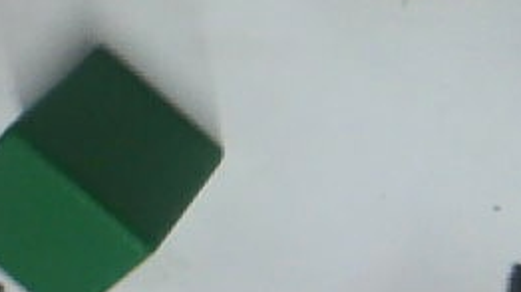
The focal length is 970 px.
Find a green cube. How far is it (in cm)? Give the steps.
Pixel: (80, 189)
Edges: (8, 273), (160, 96)
Span in the image = √((160 - 8)² + (273 - 96)²) = 233 px
Actual span ≈ 6.3 cm
Depth = focal length · actual span / span in the image = 970 · 6.3 / 233 = 26.2 cm
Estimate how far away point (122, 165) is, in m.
0.253
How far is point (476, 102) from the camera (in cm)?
24.0
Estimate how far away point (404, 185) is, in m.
0.261
